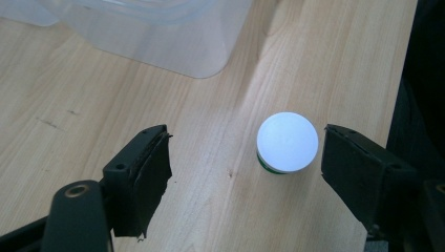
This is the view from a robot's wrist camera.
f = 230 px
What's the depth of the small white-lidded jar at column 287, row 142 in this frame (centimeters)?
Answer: I'd say 15.1 centimeters.
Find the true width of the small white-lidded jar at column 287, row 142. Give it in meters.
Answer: Roughly 0.041 meters.
